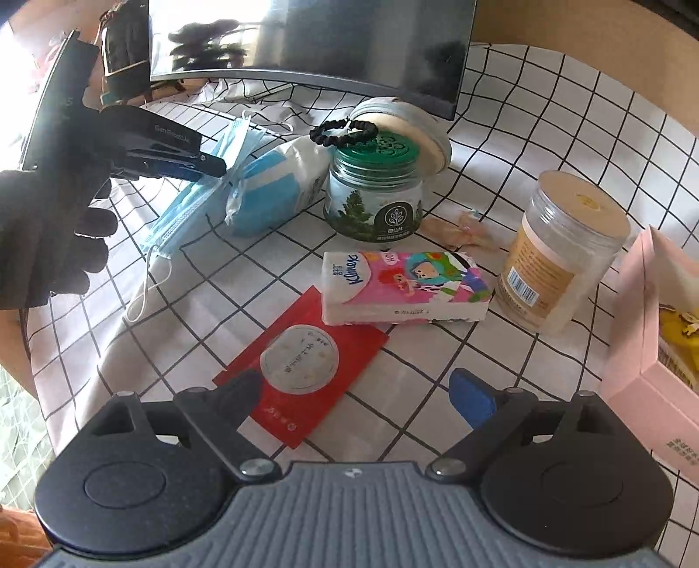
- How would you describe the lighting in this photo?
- Bright, with glare at upper left
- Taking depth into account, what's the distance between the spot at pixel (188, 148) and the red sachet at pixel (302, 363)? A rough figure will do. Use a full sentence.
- The segment joining the spot at pixel (188, 148) and the red sachet at pixel (302, 363) has a length of 17 centimetres.
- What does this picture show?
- A robot's gripper faces a table with a grid-patterned cloth, holding jars, packets, a pink box and a screen, while another robot arm reaches in from the left.
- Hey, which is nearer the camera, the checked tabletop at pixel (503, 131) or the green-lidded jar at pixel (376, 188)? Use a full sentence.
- Of the checked tabletop at pixel (503, 131) and the green-lidded jar at pixel (376, 188), the lower depth value goes to the green-lidded jar.
